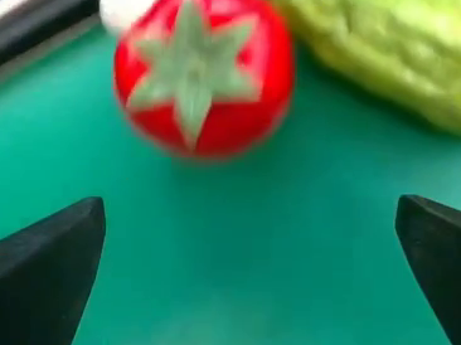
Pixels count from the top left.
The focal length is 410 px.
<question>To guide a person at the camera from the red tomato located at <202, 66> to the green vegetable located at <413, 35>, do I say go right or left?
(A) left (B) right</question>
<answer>(B) right</answer>
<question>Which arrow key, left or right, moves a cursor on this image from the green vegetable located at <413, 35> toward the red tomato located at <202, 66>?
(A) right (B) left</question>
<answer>(B) left</answer>
